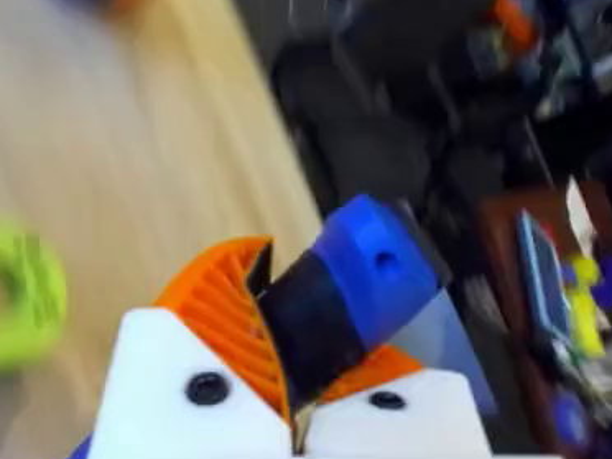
[request] What is the depth value of pixel column 124, row 114? Reply in plain English.
[reply] Around 458 mm.
[request] What is the depth value of pixel column 528, row 50? Reply in plain English.
[reply] Around 3690 mm.
[request] What is the depth value of pixel column 73, row 257? Reply in plain English.
[reply] Around 383 mm.
[request] What is the depth value of pixel column 37, row 38? Reply in plain English.
[reply] Around 418 mm.
[request] What is the depth value of pixel column 573, row 101? Reply in plain English.
[reply] Around 3592 mm.
[request] What is the depth value of pixel column 41, row 255? Reply in plain English.
[reply] Around 344 mm.
[request] How far off is pixel column 175, row 68 from whoever took this picture? Reply in plain English.
[reply] Its depth is about 524 mm.
